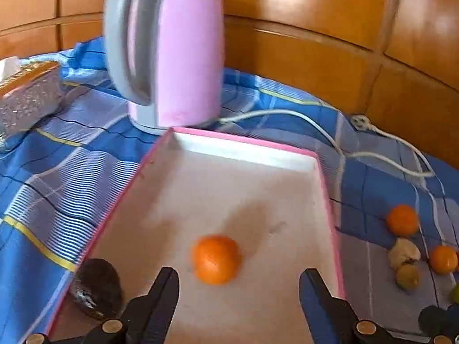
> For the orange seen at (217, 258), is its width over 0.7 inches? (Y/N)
Y.
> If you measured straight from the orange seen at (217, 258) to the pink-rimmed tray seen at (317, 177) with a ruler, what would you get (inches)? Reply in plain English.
My estimate is 6.4 inches.
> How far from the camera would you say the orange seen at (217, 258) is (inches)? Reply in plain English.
About 7.2 inches from the camera.
